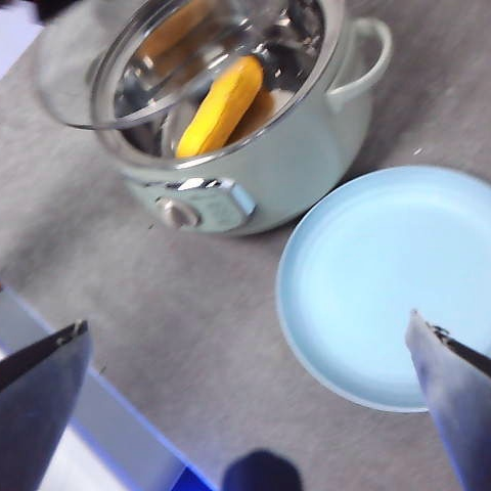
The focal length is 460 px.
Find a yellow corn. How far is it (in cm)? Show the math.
Pixel: (233, 91)
Edge pixels: (204, 99), (238, 121)
Apparent size = √((238 − 204)² + (121 − 99)²) = 40 px
Actual size ≈ 3.9 cm
Depth = focal length × actual size / apparent size = 460 × 3.9 / 40 = 44.9 cm
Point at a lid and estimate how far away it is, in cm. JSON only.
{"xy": [118, 61], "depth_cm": 44.4}
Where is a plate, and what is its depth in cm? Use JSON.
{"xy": [427, 239], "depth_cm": 38.7}
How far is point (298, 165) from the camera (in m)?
0.371
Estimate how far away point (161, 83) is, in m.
0.472
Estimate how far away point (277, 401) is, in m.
0.380
